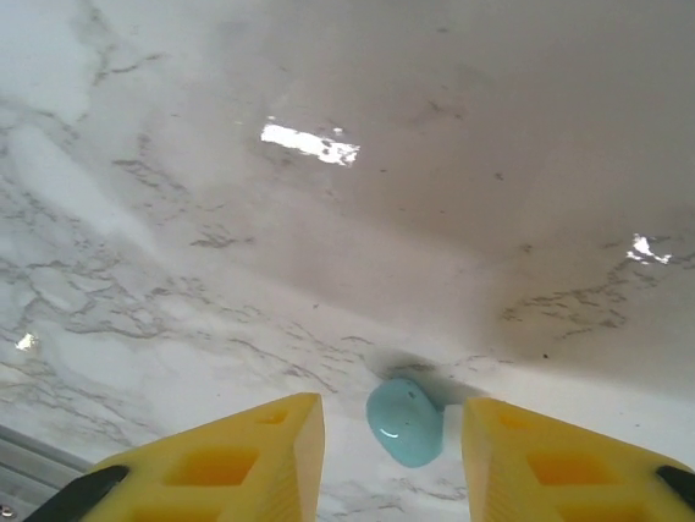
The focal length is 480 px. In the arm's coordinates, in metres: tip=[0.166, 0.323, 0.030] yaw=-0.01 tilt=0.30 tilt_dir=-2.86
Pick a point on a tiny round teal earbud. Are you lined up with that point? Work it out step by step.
Tiny round teal earbud: at (406, 421)
Going straight down, the gripper lands at: (419, 348)
Error right in the image ≈ 0.000 m
Error up in the image ≈ -0.011 m
Image right, in the arm's axes = (cos(yaw), sin(yaw)) = (cos(-0.01), sin(-0.01)) = (1.000, -0.010)
Image up, in the arm's axes = (-sin(yaw), cos(yaw)) = (0.010, 1.000)
Move = error right * image right + error up * image up = 0.000 * (1.000, -0.010) + (-0.011) * (0.010, 1.000) = (0.000, -0.011) m
New position = tip + move = (0.166, 0.323) + (0.000, -0.011) = (0.166, 0.312) m
Length of the move = sqrt(0.000^2 + (-0.011)^2) = 0.011 m
Lined up (within 0.02 m)? 0.011 < 0.02, so yes
